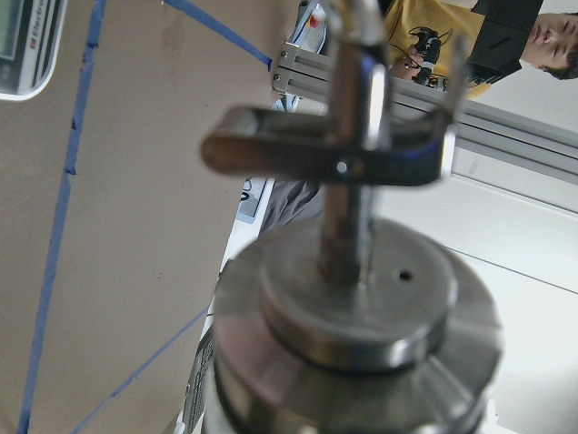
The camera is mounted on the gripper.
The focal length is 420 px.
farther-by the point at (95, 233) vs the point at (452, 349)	0.21m
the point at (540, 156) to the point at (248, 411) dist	0.57m
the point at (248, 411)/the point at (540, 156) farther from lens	the point at (540, 156)
